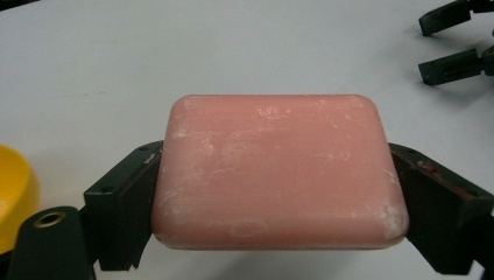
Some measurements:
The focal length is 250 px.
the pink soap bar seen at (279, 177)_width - 48 mm
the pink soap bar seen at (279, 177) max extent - 70 mm
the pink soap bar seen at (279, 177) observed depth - 73 mm
